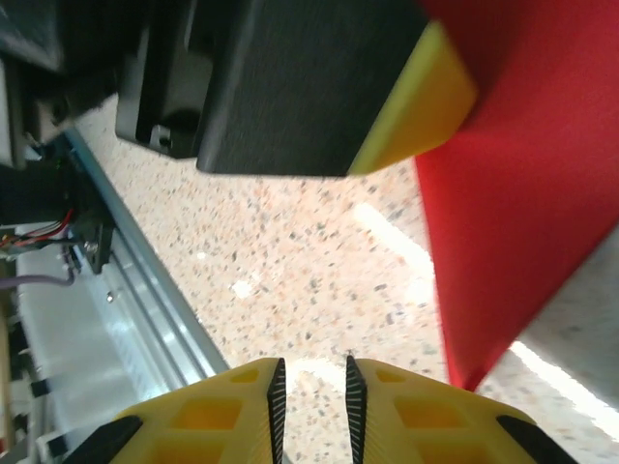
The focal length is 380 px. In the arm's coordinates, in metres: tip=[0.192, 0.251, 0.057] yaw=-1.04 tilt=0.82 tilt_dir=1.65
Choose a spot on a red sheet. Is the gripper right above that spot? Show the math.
Red sheet: pixel (520, 190)
Where the gripper would land: (419, 321)
Error right in the picture: about 0.029 m
Error up in the picture: about 0.044 m
Picture right, in the arm's axes = (cos(yaw), sin(yaw)) = (cos(-1.04), sin(-1.04)) = (0.506, -0.862)
Picture up, in the arm's axes = (-sin(yaw), cos(yaw)) = (0.862, 0.506)
Move = error right * picture right + error up * picture up = 0.029 * (0.506, -0.862) + 0.044 * (0.862, 0.506) = (0.053, -0.003) m
Target = tip + move = (0.192, 0.251) + (0.053, -0.003) = (0.245, 0.248) m
Distance to move = sqrt(0.053^2 + (-0.003)^2) = 0.053 m
Lined up (within 0.02 m)? 0.053 >= 0.02, so no
